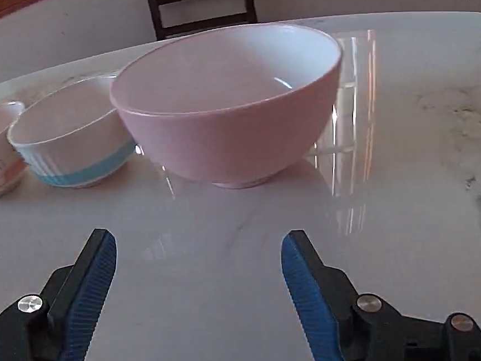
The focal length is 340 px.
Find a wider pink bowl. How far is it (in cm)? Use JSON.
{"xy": [212, 77], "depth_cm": 26.5}
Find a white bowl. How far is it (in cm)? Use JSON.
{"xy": [73, 140], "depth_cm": 21.4}
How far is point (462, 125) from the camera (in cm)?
22.2
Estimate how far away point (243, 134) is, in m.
0.156
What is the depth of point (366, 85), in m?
0.311
